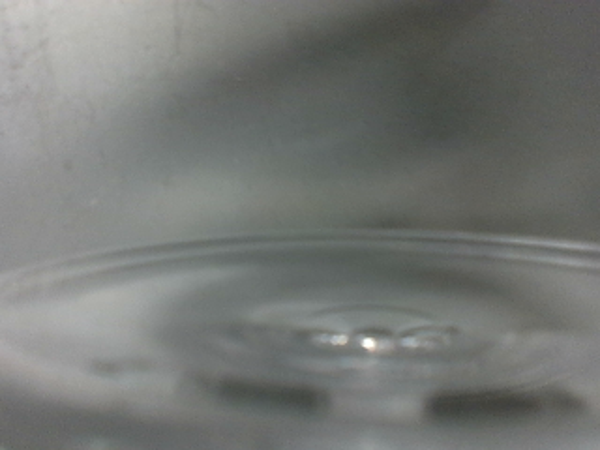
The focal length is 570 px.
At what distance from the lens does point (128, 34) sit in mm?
95

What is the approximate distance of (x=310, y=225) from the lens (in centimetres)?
10.8

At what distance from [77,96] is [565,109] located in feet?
0.288

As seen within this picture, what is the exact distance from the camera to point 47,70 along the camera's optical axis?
0.094 metres

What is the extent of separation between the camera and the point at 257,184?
0.104m

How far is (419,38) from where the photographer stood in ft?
0.334

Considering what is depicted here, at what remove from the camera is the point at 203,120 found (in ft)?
0.327

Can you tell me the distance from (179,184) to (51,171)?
0.069 ft

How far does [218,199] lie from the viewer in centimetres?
10.4

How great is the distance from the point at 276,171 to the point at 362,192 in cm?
1.7

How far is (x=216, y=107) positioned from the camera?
0.099m

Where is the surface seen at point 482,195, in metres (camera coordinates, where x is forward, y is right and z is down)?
(0.111, 0.033, -0.005)

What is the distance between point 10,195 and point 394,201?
6.8 centimetres

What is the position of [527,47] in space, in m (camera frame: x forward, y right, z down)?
(0.105, 0.040, -0.032)

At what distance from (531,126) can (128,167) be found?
0.074 m

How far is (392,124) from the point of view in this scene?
10.5 centimetres

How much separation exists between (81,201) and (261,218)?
1.24 inches

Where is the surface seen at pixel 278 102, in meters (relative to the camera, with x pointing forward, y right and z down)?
(0.101, -0.006, -0.021)
